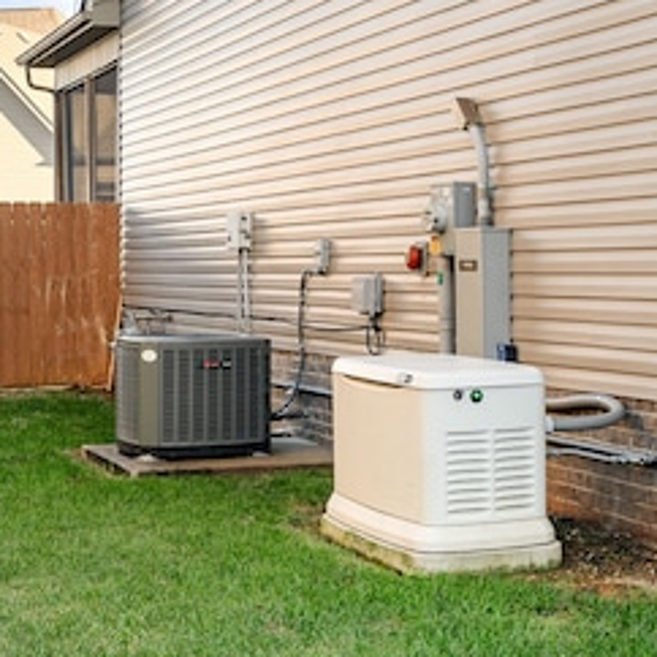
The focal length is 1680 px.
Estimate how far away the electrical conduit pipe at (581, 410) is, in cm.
753.5
